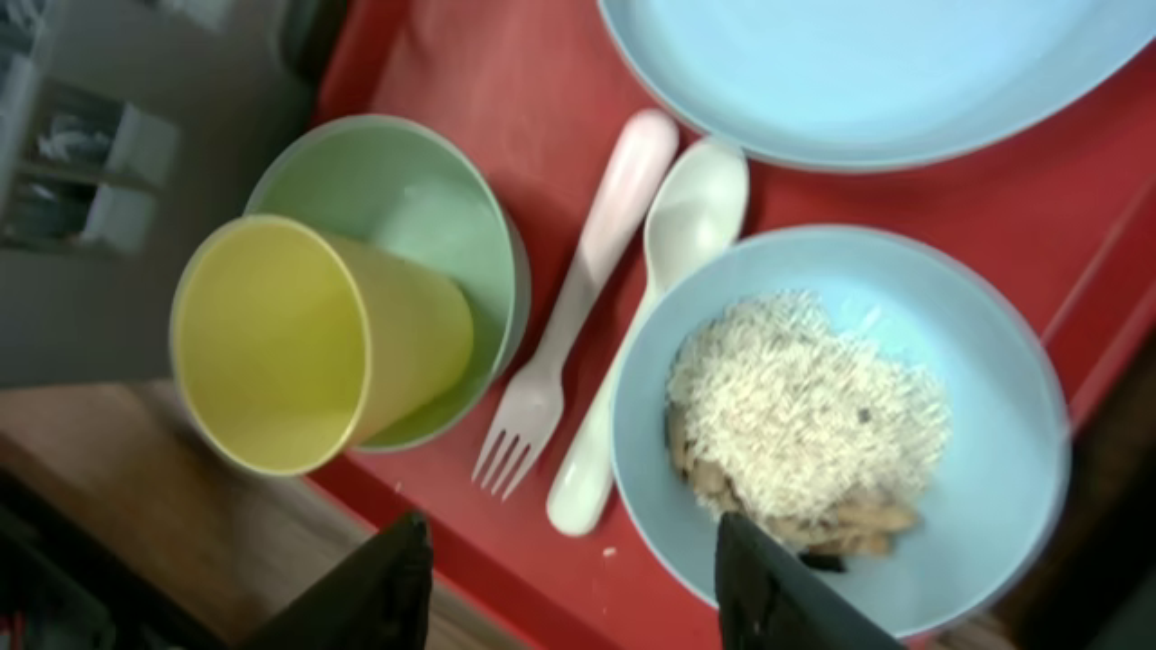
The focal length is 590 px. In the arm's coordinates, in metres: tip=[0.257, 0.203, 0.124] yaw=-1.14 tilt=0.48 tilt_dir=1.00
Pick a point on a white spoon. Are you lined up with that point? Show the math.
White spoon: at (696, 213)
Going straight down, the gripper lands at: (664, 413)
Gap right in the image: about 0.011 m
Gap up in the image: about 0.071 m
Image right, in the arm's axes = (cos(yaw), sin(yaw)) = (cos(-1.14), sin(-1.14)) = (0.418, -0.909)
Image up, in the arm's axes = (-sin(yaw), cos(yaw)) = (0.909, 0.418)
Move = gap right * image right + gap up * image up = 0.011 * (0.418, -0.909) + 0.071 * (0.909, 0.418) = (0.069, 0.020) m
Goal = tip + move = (0.257, 0.203) + (0.069, 0.020) = (0.326, 0.223) m
Distance to move = sqrt(0.069^2 + 0.020^2) = 0.072 m
Lined up (within 0.02 m)? 0.072 >= 0.02, so no
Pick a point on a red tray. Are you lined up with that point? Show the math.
Red tray: at (503, 71)
Going straight down, the gripper lands at: (664, 413)
Gap right in the image: about -0.068 m
Gap up in the image: about 0.134 m
Image right, in the arm's axes = (cos(yaw), sin(yaw)) = (cos(-1.14), sin(-1.14)) = (0.418, -0.909)
Image up, in the arm's axes = (-sin(yaw), cos(yaw)) = (0.909, 0.418)
Move = gap right * image right + gap up * image up = -0.068 * (0.418, -0.909) + 0.134 * (0.909, 0.418) = (0.093, 0.118) m
Goal = tip + move = (0.257, 0.203) + (0.093, 0.118) = (0.350, 0.321) m
Distance to move = sqrt(0.093^2 + 0.118^2) = 0.150 m
Lined up (within 0.02 m)? 0.150 >= 0.02, so no
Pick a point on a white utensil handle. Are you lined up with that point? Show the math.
White utensil handle: at (647, 141)
Going straight down, the gripper lands at: (664, 413)
Gap right in the image: about -0.008 m
Gap up in the image: about 0.098 m
Image right, in the arm's axes = (cos(yaw), sin(yaw)) = (cos(-1.14), sin(-1.14)) = (0.418, -0.909)
Image up, in the arm's axes = (-sin(yaw), cos(yaw)) = (0.909, 0.418)
Move = gap right * image right + gap up * image up = -0.008 * (0.418, -0.909) + 0.098 * (0.909, 0.418) = (0.086, 0.048) m
Goal = tip + move = (0.257, 0.203) + (0.086, 0.048) = (0.343, 0.251) m
Distance to move = sqrt(0.086^2 + 0.048^2) = 0.098 m
Lined up (within 0.02 m)? 0.098 >= 0.02, so no
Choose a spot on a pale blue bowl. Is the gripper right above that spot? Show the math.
Pale blue bowl: at (949, 325)
Going straight down, the gripper lands at: (664, 413)
Gap right in the image: about 0.084 m
Gap up in the image: about 0.033 m
Image right, in the arm's axes = (cos(yaw), sin(yaw)) = (cos(-1.14), sin(-1.14)) = (0.418, -0.909)
Image up, in the arm's axes = (-sin(yaw), cos(yaw)) = (0.909, 0.418)
Move = gap right * image right + gap up * image up = 0.084 * (0.418, -0.909) + 0.033 * (0.909, 0.418) = (0.065, -0.063) m
Goal = tip + move = (0.257, 0.203) + (0.065, -0.063) = (0.322, 0.140) m
Distance to move = sqrt(0.065^2 + (-0.063)^2) = 0.091 m
Lined up (within 0.02 m)? 0.091 >= 0.02, so no
